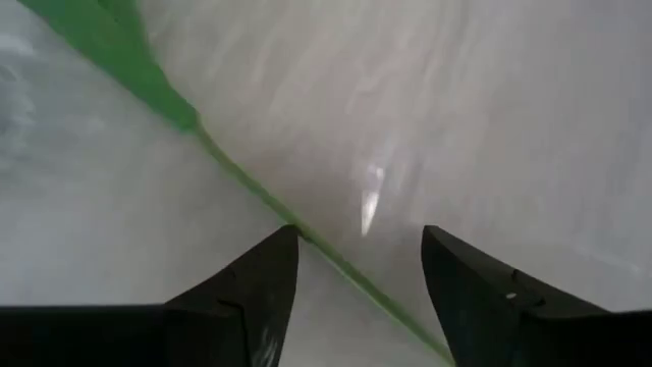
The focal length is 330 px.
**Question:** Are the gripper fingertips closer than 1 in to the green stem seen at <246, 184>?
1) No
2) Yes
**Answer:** 1)

